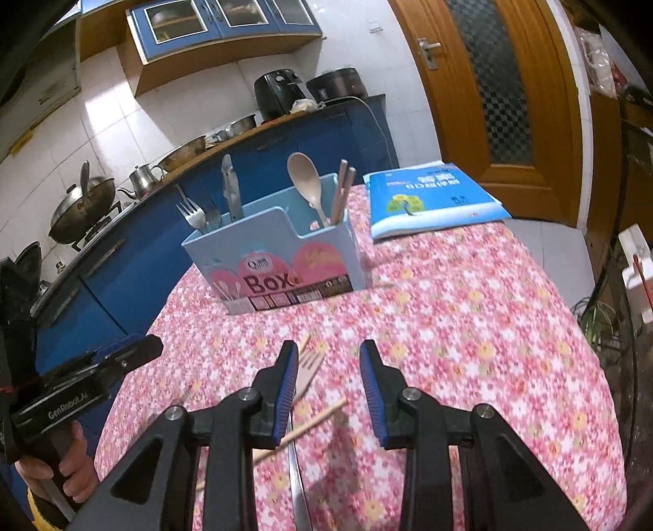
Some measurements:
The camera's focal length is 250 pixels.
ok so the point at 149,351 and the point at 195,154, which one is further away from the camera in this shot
The point at 195,154

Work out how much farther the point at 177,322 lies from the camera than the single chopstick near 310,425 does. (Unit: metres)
0.181 m

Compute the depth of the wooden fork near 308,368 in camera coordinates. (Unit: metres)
0.207 m

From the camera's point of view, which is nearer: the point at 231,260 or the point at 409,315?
The point at 409,315

